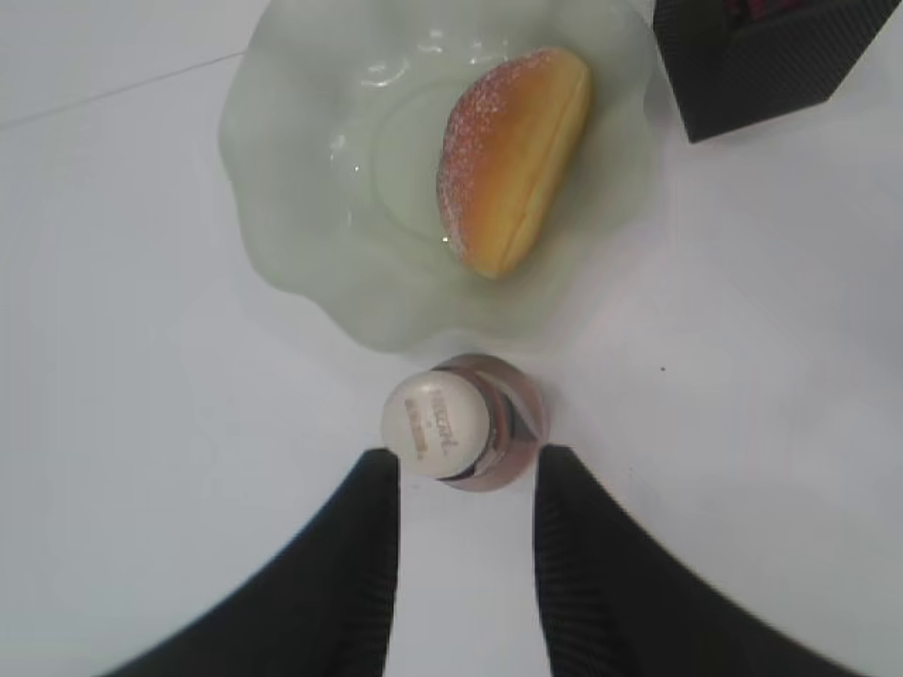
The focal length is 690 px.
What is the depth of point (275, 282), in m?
0.341
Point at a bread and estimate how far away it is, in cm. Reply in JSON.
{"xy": [515, 126], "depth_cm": 32.1}
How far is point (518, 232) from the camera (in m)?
0.325
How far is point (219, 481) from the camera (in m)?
0.391
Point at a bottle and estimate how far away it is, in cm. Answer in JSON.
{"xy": [466, 423], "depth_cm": 20.4}
